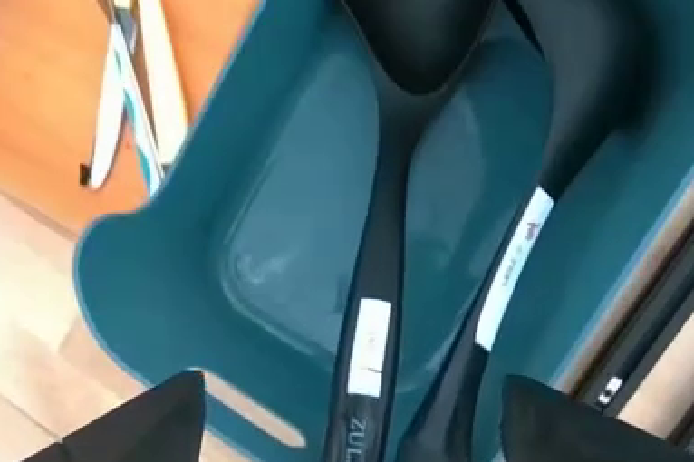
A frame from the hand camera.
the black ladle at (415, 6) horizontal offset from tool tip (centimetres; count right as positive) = 4.4
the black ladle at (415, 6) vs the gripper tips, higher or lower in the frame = higher
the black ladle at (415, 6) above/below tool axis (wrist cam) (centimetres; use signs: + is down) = -8.9
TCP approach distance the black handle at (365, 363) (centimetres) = 10.4
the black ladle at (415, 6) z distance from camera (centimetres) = 29.0
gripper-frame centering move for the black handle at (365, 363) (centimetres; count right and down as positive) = (1.2, 4.6)
